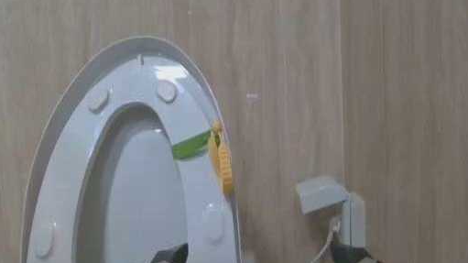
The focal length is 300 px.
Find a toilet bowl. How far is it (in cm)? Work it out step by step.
Pixel: (125, 188)
Edge pixels: (25, 206), (235, 206)
Apparent size = 235 - 25 = 210 px
Real size ≈ 37.9 cm
Distance = focal length × real size / apparent size = 300 × 37.9 / 210 = 54.1 cm
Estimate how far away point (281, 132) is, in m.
0.846
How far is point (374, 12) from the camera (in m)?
0.620
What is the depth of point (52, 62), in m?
0.824
